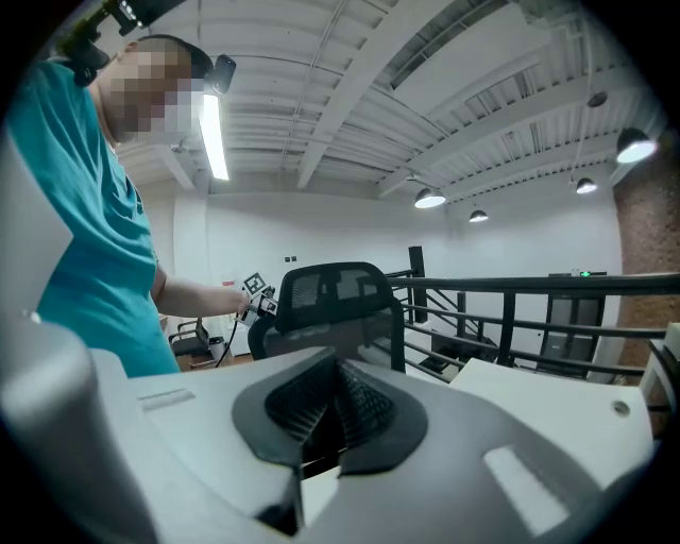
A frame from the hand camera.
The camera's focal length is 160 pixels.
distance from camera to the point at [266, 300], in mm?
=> 432 millimetres
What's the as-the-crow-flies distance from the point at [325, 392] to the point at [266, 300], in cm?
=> 39.9 centimetres
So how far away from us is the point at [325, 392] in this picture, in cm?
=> 8.9 centimetres
